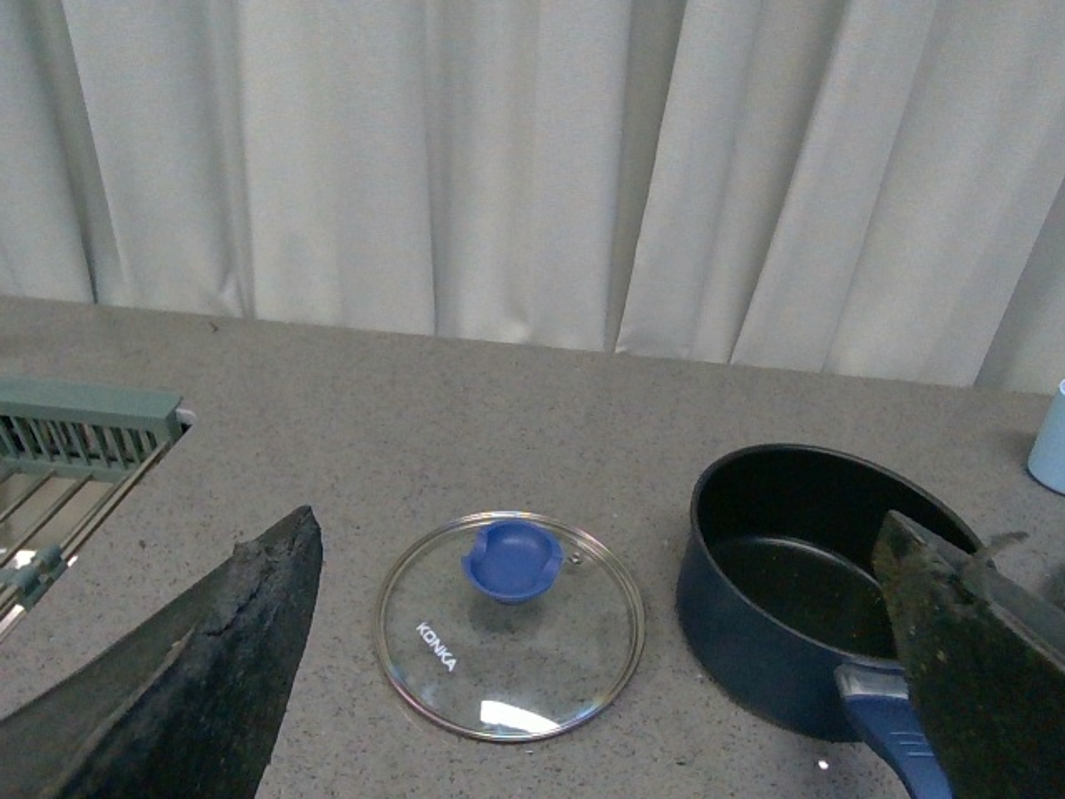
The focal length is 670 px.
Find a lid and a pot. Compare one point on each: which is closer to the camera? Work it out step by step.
Lid: pixel (508, 625), depth: about 41.7 cm
Pot: pixel (766, 668), depth: about 35.1 cm
Depths: 35.1 < 41.7
Closer: pot
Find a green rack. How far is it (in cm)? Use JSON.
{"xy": [84, 436], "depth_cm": 61.3}
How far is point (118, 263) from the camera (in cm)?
72.5
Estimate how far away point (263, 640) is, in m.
0.080
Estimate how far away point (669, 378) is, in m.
0.691
